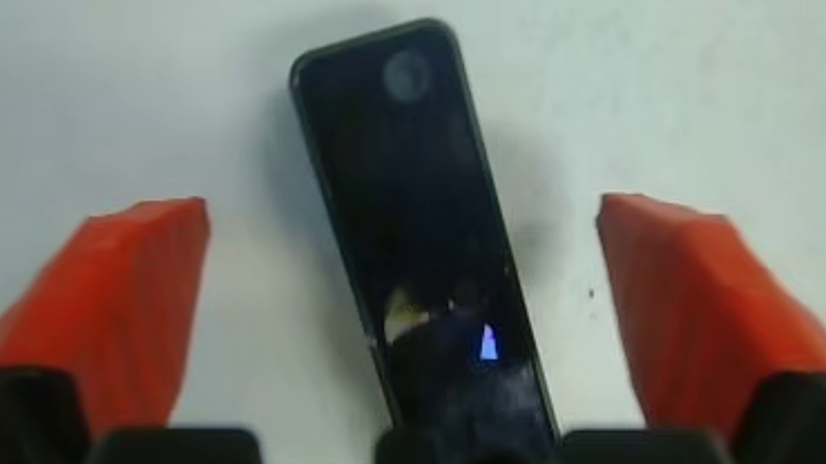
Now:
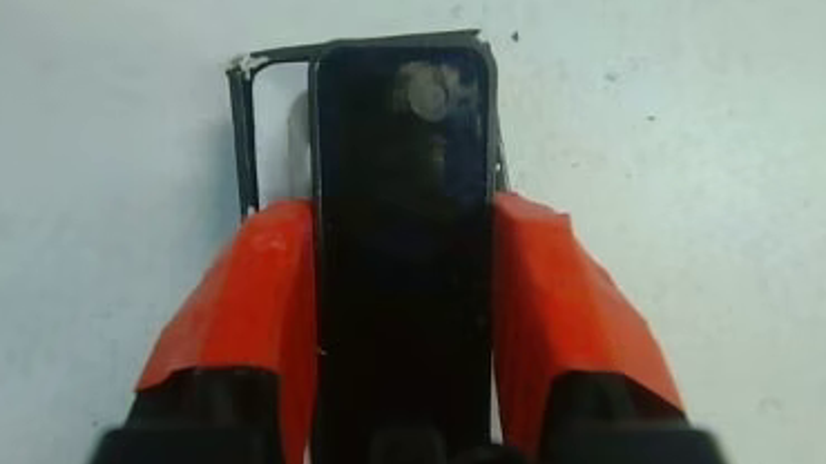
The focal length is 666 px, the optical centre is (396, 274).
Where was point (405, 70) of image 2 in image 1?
moved
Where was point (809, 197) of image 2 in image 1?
out of view
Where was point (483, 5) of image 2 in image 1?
out of view
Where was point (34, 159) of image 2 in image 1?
out of view
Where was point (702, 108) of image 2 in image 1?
out of view
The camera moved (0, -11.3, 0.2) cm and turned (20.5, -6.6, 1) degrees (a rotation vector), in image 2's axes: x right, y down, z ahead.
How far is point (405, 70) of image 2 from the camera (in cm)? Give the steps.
In image 1: it moved, so can't triangulate
Estimated depth ≈ 11.1 cm
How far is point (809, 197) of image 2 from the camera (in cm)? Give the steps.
In image 1: out of view, so can't triangulate
Estimated depth ≈ 14.3 cm
